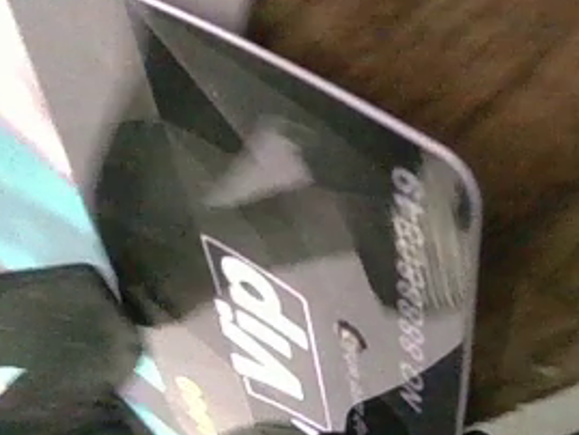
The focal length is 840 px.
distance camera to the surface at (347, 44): 6.5cm
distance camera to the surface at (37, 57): 8.8cm
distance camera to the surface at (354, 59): 6.6cm
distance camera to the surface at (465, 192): 6.1cm
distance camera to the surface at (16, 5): 8.4cm
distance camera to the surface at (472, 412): 9.0cm
